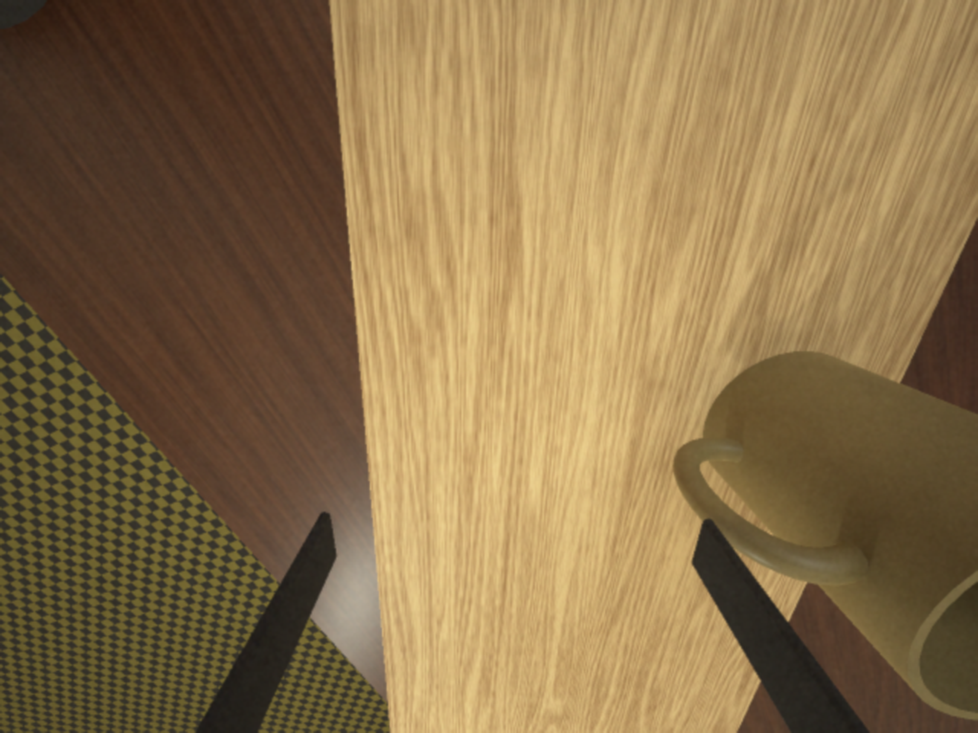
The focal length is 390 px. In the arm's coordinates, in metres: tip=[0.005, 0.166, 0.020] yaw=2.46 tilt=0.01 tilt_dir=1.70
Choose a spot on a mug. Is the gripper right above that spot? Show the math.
Mug: at (859, 498)
Where the gripper would land: (504, 413)
Offset right in the picture ≈ 0.104 m
Offset up in the picture ≈ 0.013 m, ignoring height (the point only appears below the landing spot because of the viewpoint)
Picture right, in the arm's axes = (cos(yaw), sin(yaw)) = (cos(2.46), sin(2.46)) = (-0.777, 0.630)
Picture up, in the arm's axes = (-sin(yaw), cos(yaw)) = (-0.630, -0.777)
Move = offset right × picture right + offset up × picture up = 0.104 × (-0.777, 0.630) + 0.013 × (-0.630, -0.777) = (-0.089, 0.055) m
New position = tip + move = (0.005, 0.166) + (-0.089, 0.055) = (-0.084, 0.221) m
Distance to move = √((-0.089)² + 0.055²) = 0.105 m
Lined up (within 0.02 m)? 0.105 ≥ 0.02, so no
